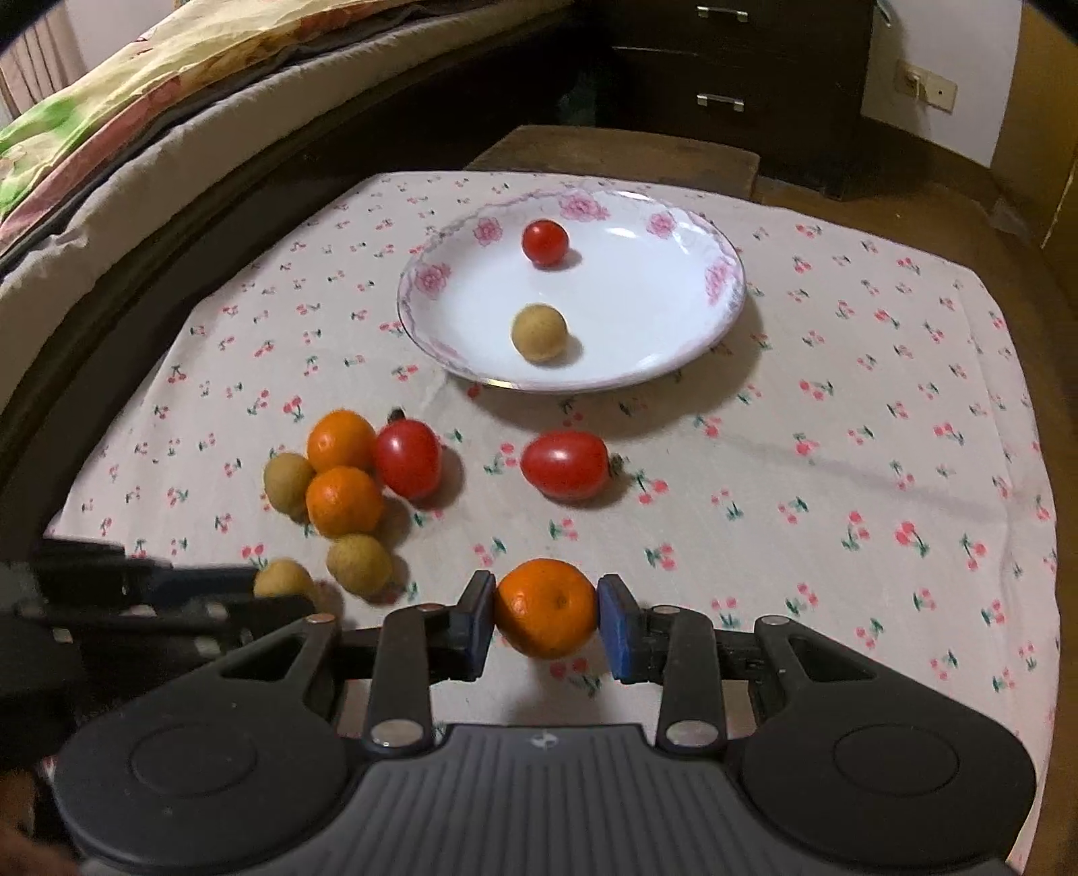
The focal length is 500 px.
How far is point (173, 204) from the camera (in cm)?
27.9
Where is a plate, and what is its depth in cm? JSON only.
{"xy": [649, 284], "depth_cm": 27.6}
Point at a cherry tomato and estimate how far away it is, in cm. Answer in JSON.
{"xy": [544, 241], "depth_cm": 28.1}
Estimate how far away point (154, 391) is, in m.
0.274
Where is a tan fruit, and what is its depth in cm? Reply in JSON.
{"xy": [286, 476], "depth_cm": 21.1}
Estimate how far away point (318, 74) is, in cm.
33.6
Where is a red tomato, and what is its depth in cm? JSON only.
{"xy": [571, 466], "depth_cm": 19.7}
